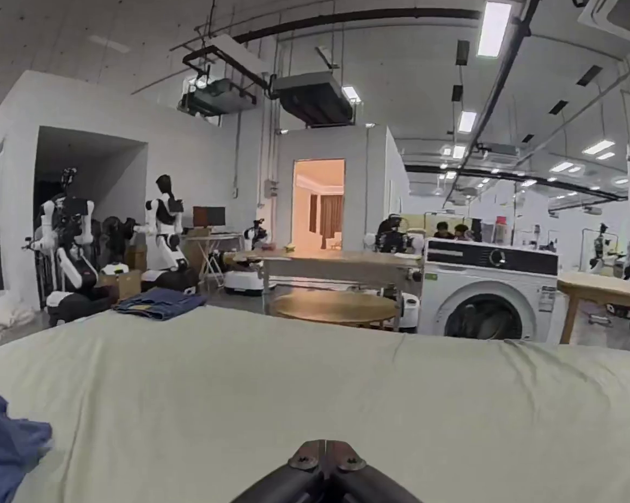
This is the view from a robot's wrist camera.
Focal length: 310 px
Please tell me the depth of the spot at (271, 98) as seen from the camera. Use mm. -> 5803mm
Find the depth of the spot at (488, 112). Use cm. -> 563.0cm
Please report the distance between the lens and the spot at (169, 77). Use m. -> 5.333m
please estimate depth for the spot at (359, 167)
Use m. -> 6.293m
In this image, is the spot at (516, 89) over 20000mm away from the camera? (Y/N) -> N
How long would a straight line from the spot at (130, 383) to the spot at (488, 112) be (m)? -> 7.311m
